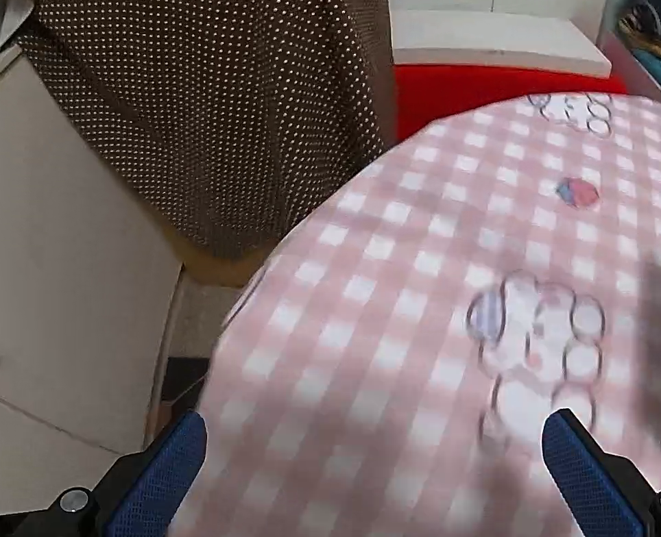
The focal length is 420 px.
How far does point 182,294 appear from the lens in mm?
1049

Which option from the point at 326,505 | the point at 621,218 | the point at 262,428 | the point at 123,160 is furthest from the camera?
the point at 123,160

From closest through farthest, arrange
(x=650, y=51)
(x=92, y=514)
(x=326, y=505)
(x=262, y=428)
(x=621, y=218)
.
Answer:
(x=92, y=514) → (x=326, y=505) → (x=262, y=428) → (x=621, y=218) → (x=650, y=51)

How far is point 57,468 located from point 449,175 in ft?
2.440

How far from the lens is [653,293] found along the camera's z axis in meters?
0.162

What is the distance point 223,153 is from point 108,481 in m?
0.644

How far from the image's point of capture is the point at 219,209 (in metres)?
0.788

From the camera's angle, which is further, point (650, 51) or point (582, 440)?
point (650, 51)

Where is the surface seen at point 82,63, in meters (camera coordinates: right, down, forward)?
(-0.402, -0.329, 0.529)

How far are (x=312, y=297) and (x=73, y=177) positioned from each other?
66.9 cm

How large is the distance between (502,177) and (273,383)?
6.31 inches

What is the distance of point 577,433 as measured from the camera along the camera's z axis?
0.281 feet

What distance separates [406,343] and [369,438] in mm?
43

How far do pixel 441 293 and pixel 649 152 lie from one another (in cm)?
19.1

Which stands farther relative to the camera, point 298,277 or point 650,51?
point 650,51

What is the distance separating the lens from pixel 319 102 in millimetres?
564

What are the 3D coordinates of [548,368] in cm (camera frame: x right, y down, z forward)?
(8.9, 4.0, 15.3)

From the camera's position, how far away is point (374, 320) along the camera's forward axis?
0.583ft

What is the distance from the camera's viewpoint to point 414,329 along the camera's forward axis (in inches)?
6.80

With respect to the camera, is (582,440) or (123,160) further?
(123,160)

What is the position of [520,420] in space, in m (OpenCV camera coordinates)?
(0.073, 0.059, 0.143)

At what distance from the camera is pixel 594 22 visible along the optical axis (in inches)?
39.51

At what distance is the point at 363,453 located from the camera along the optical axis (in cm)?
14.7
